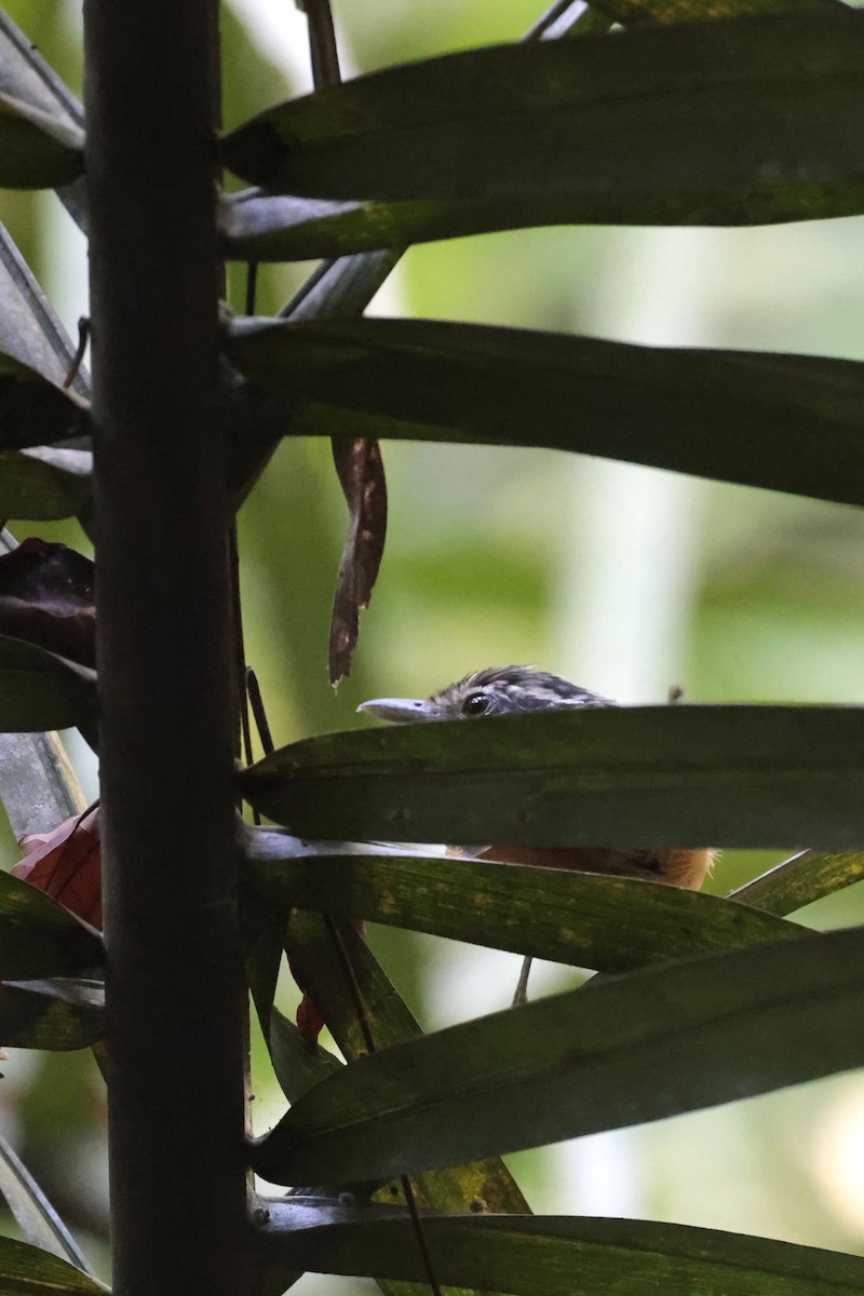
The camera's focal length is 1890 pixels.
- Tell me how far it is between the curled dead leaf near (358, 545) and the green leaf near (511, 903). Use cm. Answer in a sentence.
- Measured in 3D, the distance from the curled dead leaf near (358, 545) to the green leaf near (511, 903) is 7.2 cm.
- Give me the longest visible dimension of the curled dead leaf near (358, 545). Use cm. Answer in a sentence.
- Tip to tip, the curled dead leaf near (358, 545) measures about 4.0 cm.
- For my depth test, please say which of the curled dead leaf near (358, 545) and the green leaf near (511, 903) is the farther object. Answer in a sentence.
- In this photo, of the curled dead leaf near (358, 545) and the green leaf near (511, 903), the more distant one is the curled dead leaf.
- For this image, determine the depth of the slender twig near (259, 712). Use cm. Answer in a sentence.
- The slender twig near (259, 712) has a depth from the camera of 29.4 cm.
